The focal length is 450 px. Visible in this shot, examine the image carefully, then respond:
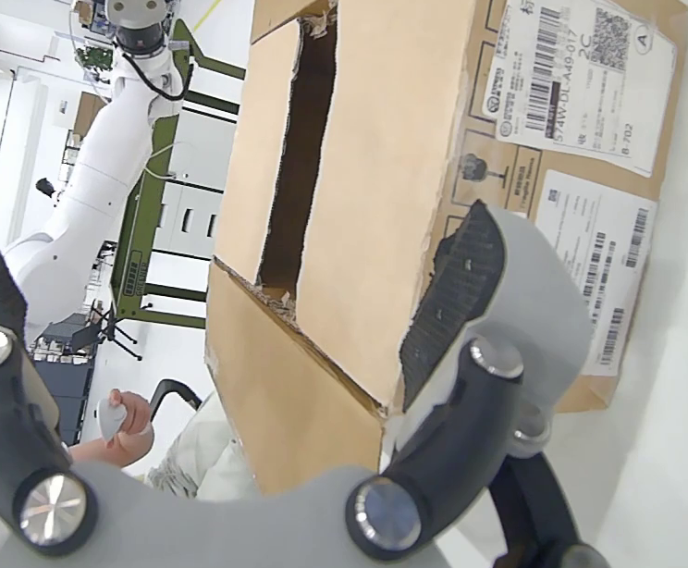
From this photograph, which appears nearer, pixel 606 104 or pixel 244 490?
pixel 606 104

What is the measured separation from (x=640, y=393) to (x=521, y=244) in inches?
9.65

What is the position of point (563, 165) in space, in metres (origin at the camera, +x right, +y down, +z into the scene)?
(0.106, -0.058, 0.232)

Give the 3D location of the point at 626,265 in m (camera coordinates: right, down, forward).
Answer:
(0.150, -0.011, 0.270)

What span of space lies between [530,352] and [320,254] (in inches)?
8.05

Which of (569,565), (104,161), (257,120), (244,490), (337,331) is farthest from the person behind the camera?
(244,490)

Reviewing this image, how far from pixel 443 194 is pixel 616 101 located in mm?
118

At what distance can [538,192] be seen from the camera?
0.751ft

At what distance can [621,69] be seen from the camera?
0.236 m

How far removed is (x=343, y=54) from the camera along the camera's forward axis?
0.266 meters

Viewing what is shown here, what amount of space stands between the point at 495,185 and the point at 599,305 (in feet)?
0.351

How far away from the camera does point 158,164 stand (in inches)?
36.68

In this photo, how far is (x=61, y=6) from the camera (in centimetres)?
438.8

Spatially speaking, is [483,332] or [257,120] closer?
[483,332]

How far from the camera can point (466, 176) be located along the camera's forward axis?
0.663 feet

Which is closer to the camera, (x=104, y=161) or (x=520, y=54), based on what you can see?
(x=520, y=54)

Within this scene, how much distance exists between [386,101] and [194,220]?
2064 mm

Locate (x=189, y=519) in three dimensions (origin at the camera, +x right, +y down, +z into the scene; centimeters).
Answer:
(-2.1, 3.2, 6.0)

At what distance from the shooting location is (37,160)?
5.433 meters

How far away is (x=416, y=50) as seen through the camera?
0.209 metres

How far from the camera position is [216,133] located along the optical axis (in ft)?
6.818

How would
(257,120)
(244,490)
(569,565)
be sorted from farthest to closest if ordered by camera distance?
1. (244,490)
2. (257,120)
3. (569,565)

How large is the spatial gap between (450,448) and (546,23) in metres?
0.210
